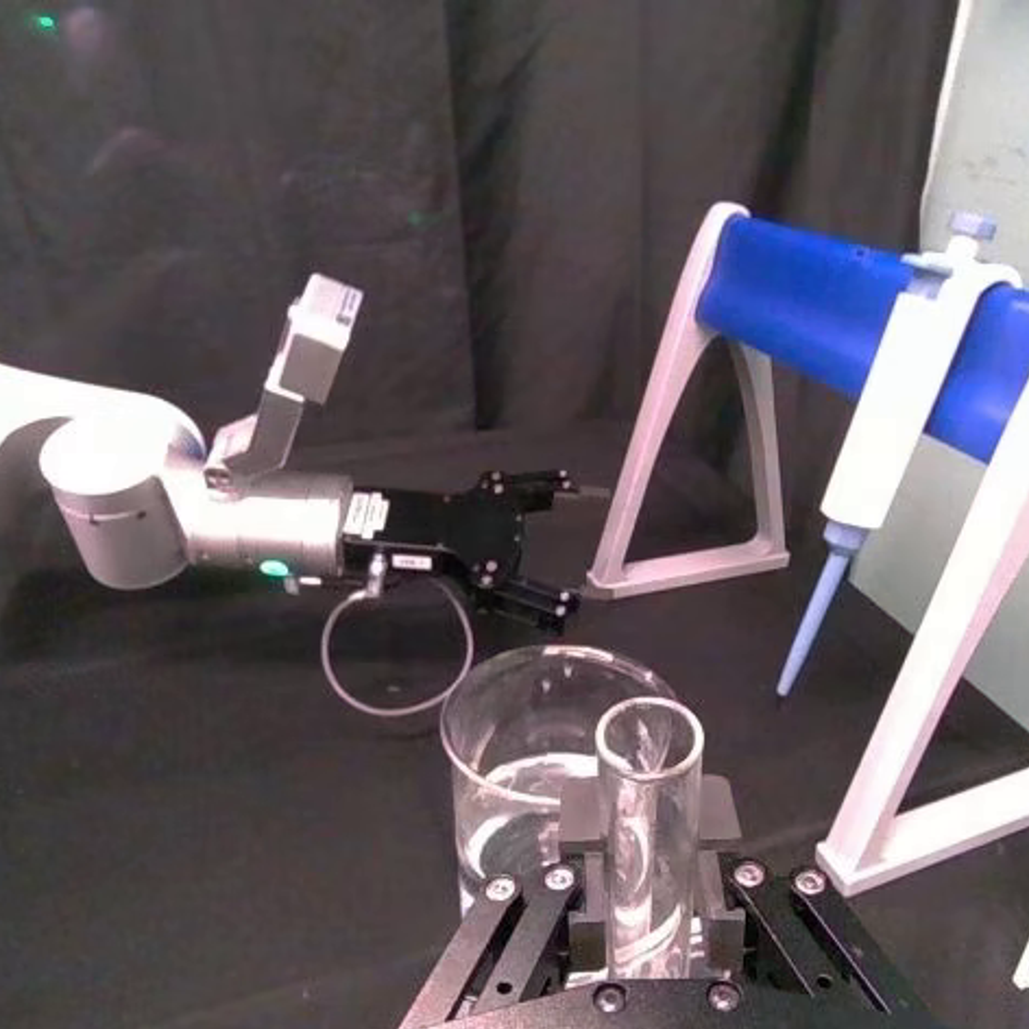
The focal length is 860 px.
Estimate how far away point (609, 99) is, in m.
0.814
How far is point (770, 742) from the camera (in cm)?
51.4
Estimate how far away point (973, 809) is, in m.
0.442
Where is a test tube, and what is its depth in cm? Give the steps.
Location: (648, 735)
Edge pixels: (604, 838), (696, 838)
Apparent size = 696 - 604 = 92 px
True size ≈ 1.5 cm
Distance = focal length * true size / apparent size = 860 * 1.5 / 92 = 14.0 cm
